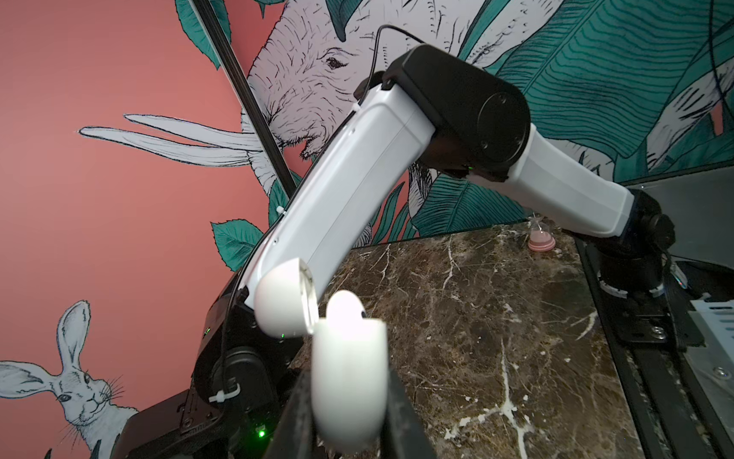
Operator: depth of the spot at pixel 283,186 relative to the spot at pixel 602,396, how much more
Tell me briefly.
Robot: Around 625 millimetres, I think.
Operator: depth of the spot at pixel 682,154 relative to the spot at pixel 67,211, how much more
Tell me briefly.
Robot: Around 91 millimetres, I think.
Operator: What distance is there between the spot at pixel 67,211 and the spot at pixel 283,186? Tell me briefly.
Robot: 549 millimetres or so.
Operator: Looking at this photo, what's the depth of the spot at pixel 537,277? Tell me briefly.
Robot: Approximately 520 millimetres.
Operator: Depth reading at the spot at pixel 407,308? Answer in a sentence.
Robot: The depth is 580 millimetres.
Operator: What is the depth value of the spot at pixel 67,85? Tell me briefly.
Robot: Close to 522 millimetres.
